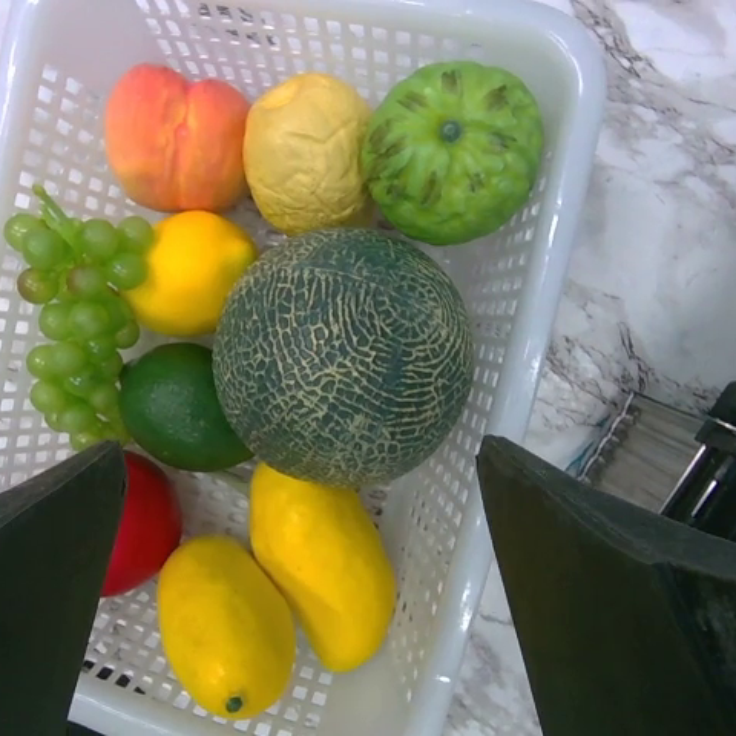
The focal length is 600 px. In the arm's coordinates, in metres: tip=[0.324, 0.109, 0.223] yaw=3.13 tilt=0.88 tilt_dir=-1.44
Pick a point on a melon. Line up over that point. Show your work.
Melon: pixel (345, 345)
Where the gripper would land: (346, 421)
Error right in the image ≈ 0.000 m
Error up in the image ≈ 0.029 m
Image right, in the arm's axes = (cos(yaw), sin(yaw)) = (cos(3.13), sin(3.13)) = (-1.000, 0.012)
Image up, in the arm's axes = (-sin(yaw), cos(yaw)) = (-0.012, -1.000)
Move = error right × image right + error up × image up = 0.000 × (-1.000, 0.012) + 0.029 × (-0.012, -1.000) = (0.000, -0.029) m
Target = tip + move = (0.324, 0.109) + (0.000, -0.029) = (0.324, 0.080) m
Distance to move = √(0.000² + (-0.029)²) = 0.029 m
Lined up before the move (within 0.02 m)? 0.029 ≥ 0.02, so no
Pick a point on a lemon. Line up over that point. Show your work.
Lemon: pixel (200, 253)
Where the gripper would land: (346, 421)
Error right in the image ≈ -0.078 m
Error up in the image ≈ 0.077 m
Image right, in the arm's axes = (cos(yaw), sin(yaw)) = (cos(3.13), sin(3.13)) = (-1.000, 0.012)
Image up, in the arm's axes = (-sin(yaw), cos(yaw)) = (-0.012, -1.000)
Move = error right × image right + error up × image up = -0.078 × (-1.000, 0.012) + 0.077 × (-0.012, -1.000) = (0.077, -0.078) m
Target = tip + move = (0.324, 0.109) + (0.077, -0.078) = (0.401, 0.031) m
Distance to move = √(0.077² + (-0.078)²) = 0.110 m
Lined up before the move (within 0.02 m)? 0.110 ≥ 0.02, so no
